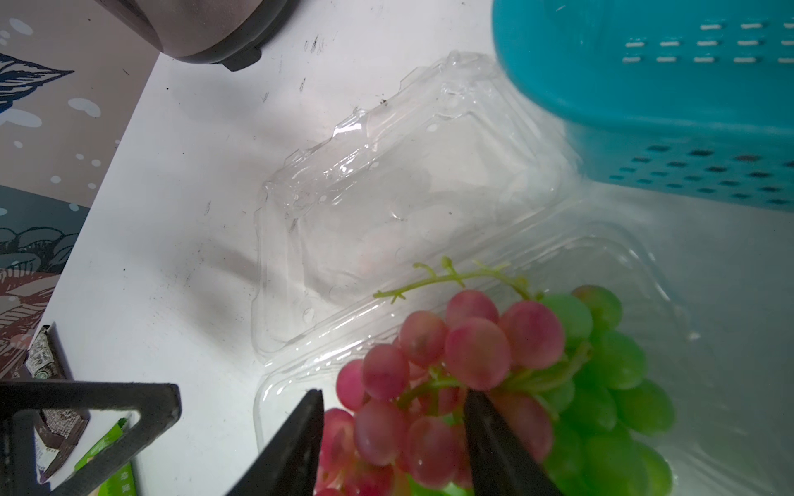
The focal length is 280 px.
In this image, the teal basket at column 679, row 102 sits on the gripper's right.
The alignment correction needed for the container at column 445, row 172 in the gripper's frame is 31 mm right and 47 mm up.
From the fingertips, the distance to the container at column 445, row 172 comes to 129 mm.
